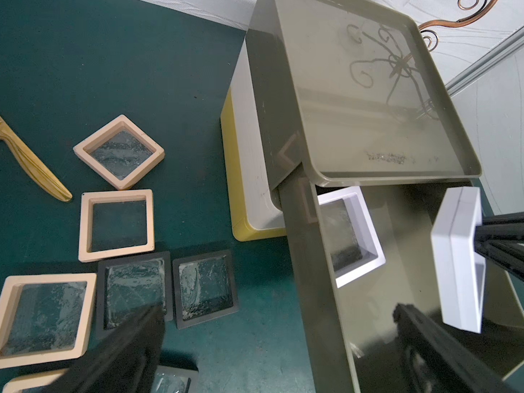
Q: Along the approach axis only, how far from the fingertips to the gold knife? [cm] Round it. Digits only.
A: 18
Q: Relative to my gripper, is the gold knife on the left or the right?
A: left
